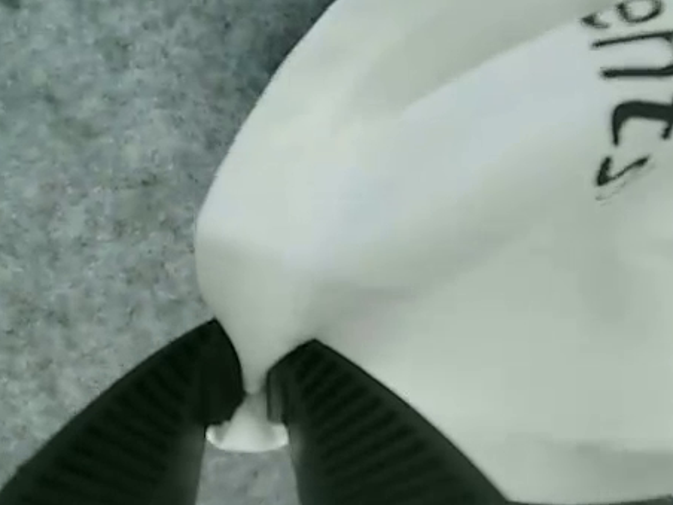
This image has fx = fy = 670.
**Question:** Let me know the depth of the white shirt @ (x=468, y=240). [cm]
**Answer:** Approx. 13.4 cm.

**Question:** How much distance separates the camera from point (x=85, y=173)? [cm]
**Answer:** Approx. 14.6 cm.

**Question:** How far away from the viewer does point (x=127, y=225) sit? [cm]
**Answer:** Approx. 15.0 cm.

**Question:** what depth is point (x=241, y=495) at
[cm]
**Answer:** Approx. 17.2 cm.

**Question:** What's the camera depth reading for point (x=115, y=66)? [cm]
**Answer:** Approx. 14.0 cm.

